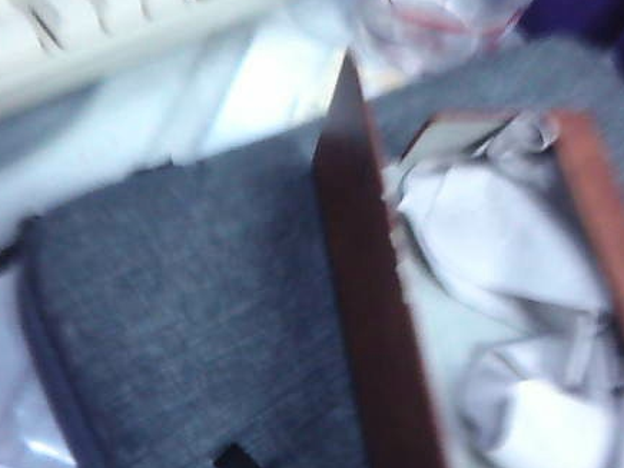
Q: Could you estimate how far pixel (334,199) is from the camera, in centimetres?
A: It's about 20.3 cm away.
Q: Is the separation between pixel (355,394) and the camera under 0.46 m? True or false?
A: True
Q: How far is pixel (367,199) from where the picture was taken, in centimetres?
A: Its depth is about 17.2 cm.
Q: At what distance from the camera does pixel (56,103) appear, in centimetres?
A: 23.7 cm from the camera.
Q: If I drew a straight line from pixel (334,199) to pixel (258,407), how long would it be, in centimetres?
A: The distance is about 6.8 cm.
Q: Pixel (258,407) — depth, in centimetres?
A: Roughly 17.6 cm from the viewpoint.
